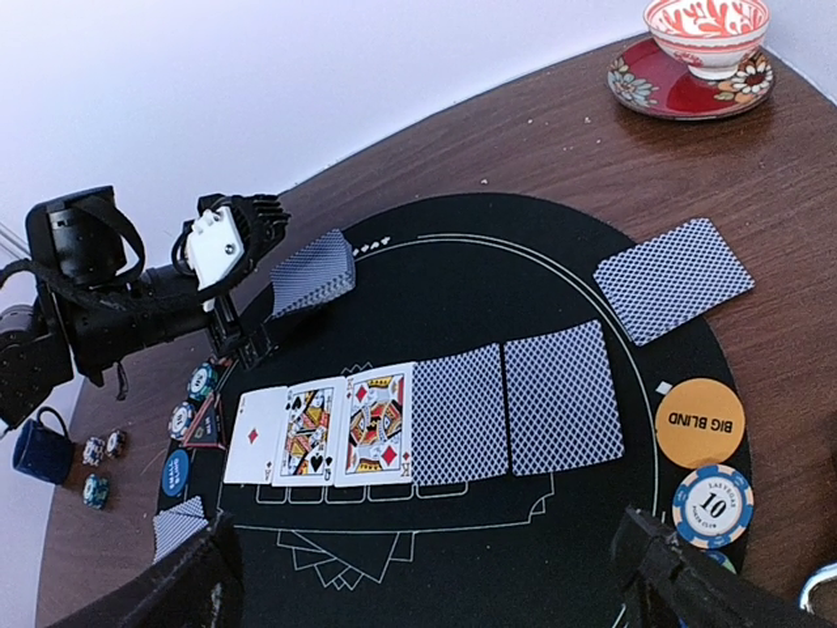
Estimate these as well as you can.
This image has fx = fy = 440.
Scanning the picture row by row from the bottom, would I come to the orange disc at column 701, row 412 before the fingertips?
No.
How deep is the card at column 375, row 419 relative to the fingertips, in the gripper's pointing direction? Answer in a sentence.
Measured along the approach axis, the fingertips are short of the card at column 375, row 419 by 17.7 centimeters.
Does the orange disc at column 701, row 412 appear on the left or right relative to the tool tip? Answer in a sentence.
Measured against the claw, the orange disc at column 701, row 412 lies right.
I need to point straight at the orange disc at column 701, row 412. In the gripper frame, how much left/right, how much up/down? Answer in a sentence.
The alignment correction needed for the orange disc at column 701, row 412 in the tool frame is 14.0 centimeters right and 3.8 centimeters down.
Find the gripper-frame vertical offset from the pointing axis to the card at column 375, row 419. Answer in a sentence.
The TCP, moving up or down in gripper coordinates to center on the card at column 375, row 419, needs to go 9.8 centimeters down.
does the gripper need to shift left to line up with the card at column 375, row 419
Yes.
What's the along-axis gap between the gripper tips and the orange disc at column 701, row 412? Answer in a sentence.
Projected onto the approach axis, the distance from the fingertips to the orange disc at column 701, row 412 comes to 9.4 centimeters.
